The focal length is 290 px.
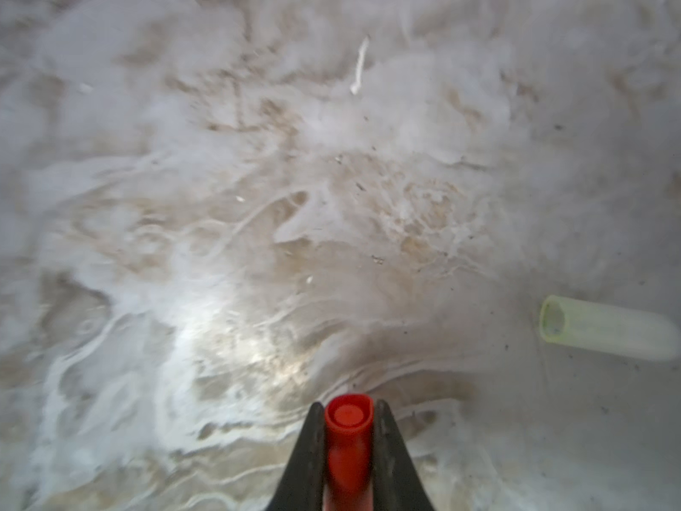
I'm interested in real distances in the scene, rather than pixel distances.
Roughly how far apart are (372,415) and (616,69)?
0.136 m

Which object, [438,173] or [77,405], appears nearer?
[438,173]

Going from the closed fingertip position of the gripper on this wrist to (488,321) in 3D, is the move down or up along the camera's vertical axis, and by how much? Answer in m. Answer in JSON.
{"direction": "up", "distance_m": 0.027}

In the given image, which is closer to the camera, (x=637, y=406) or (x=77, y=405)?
(x=637, y=406)

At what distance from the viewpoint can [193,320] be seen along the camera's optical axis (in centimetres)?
12.0

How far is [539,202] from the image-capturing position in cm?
10.1

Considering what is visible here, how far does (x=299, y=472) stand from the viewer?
0.219 ft

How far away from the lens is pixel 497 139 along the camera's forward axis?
101 mm

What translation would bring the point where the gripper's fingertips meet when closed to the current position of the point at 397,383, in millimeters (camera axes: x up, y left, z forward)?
(4, -19, 16)

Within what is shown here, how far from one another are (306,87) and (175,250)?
3.11 inches

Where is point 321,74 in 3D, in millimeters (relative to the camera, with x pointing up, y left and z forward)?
(63, 7, 107)

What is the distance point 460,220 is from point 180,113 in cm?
11.5

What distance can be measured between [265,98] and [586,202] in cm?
12.3

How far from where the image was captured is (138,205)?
11.9 cm

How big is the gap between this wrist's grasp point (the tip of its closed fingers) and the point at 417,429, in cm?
3.4

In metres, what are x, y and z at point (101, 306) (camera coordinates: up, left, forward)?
(-0.020, 0.100, 0.124)

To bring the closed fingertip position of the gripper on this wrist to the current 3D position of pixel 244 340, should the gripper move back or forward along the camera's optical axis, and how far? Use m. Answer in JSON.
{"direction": "forward", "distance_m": 0.022}

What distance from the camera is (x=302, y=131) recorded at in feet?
0.359

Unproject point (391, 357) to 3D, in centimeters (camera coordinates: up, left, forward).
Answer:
(-3.7, -2.0, 11.1)

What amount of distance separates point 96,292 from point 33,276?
2.9cm

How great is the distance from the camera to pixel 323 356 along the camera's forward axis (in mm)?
114

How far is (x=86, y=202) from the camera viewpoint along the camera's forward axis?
12.2cm

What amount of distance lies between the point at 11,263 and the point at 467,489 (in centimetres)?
20.8

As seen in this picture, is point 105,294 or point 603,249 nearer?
point 603,249

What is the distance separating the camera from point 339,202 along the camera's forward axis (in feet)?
0.359
